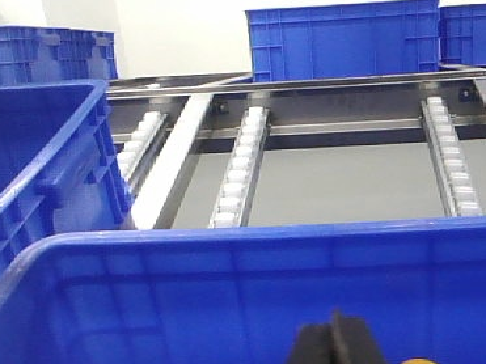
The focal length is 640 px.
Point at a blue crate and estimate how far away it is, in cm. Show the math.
Location: (363, 38)
Edges: (250, 47), (437, 34)
Span in pixels = √((437 - 250)² + (47 - 34)²) = 187 px
Physical span ≈ 42.5 cm
Distance from the camera = focal length × physical span / span in pixels = 640 × 42.5 / 187 = 145.5 cm
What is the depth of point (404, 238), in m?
0.448
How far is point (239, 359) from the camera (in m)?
0.505
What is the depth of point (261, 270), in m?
0.463
